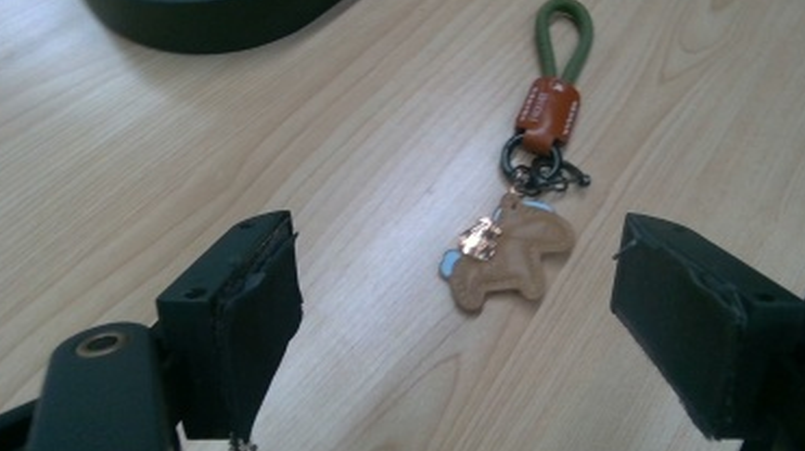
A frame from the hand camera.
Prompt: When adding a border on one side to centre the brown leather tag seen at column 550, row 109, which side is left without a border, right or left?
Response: Left

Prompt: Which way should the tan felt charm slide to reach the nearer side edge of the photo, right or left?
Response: Right

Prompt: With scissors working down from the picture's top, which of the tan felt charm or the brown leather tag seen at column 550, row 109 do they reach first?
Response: The brown leather tag

